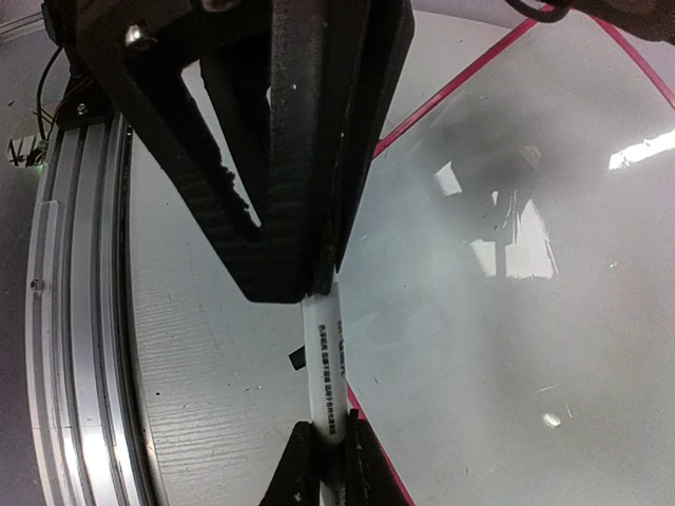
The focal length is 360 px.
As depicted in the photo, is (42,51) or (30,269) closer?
(30,269)

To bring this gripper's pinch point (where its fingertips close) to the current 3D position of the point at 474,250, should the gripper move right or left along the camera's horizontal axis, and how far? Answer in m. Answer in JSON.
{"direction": "right", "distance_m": 0.080}

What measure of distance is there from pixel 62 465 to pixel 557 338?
35.8 cm

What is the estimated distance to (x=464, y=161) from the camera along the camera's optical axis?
19.5 cm

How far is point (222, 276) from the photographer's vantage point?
296 millimetres

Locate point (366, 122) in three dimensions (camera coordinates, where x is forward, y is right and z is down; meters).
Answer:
(0.080, 0.008, -0.030)

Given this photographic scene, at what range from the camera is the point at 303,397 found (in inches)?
10.62

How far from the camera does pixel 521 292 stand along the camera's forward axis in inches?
7.16

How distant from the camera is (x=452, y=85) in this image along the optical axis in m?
0.19

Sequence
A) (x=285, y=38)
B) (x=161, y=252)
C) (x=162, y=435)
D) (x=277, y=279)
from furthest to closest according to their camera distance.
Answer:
(x=161, y=252)
(x=162, y=435)
(x=277, y=279)
(x=285, y=38)

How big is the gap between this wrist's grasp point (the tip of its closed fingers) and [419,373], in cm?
13.9

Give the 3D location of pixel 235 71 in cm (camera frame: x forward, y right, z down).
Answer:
(8.8, -2.6, -4.9)

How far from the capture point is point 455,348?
0.21 m

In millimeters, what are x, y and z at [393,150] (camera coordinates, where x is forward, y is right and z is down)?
(219, 40, -64)

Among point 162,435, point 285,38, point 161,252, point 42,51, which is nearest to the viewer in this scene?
point 285,38

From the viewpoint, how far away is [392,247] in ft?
0.74

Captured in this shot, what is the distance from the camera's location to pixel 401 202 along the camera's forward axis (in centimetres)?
21.9

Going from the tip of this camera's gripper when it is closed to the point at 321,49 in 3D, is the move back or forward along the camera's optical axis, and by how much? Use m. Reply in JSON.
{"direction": "back", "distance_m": 0.040}

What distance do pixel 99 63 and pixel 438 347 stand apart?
0.21 metres

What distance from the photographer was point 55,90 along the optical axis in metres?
0.33

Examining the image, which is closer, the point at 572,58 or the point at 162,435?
the point at 572,58

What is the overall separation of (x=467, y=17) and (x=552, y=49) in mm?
581

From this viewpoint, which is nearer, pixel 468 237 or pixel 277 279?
pixel 277 279

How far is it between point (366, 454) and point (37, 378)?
294 mm

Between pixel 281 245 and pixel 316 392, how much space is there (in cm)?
3.9

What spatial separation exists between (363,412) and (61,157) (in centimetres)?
37.5

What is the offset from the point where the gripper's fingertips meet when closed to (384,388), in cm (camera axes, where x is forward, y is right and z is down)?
(14.0, 3.5, 4.2)
